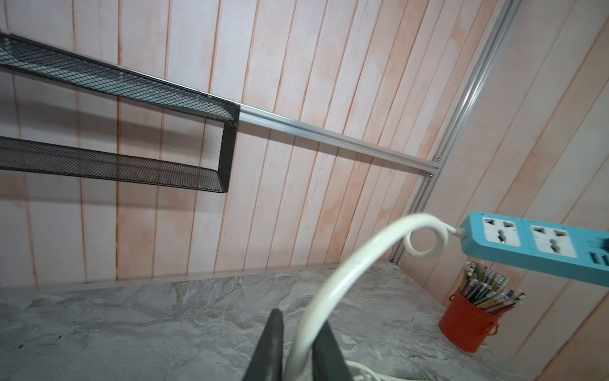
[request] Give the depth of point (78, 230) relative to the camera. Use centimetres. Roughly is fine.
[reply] 38 cm
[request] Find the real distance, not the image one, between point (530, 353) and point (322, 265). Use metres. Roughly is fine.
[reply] 0.57 m
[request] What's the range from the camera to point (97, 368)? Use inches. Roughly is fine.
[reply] 12 in
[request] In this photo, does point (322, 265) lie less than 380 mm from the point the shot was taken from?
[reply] No
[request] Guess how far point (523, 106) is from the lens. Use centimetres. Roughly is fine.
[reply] 59 cm
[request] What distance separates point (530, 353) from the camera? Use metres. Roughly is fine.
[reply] 0.55 m
